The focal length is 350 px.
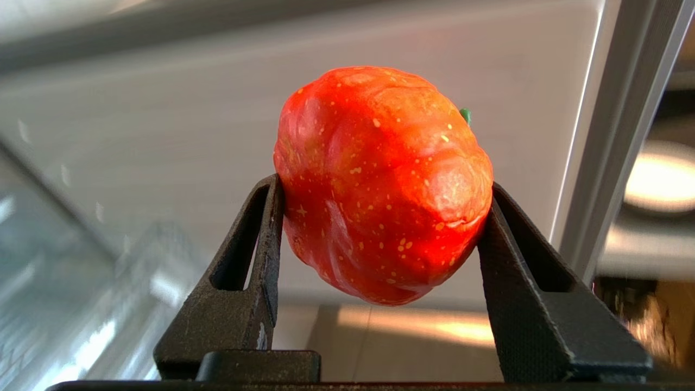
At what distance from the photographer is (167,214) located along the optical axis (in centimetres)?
36.7
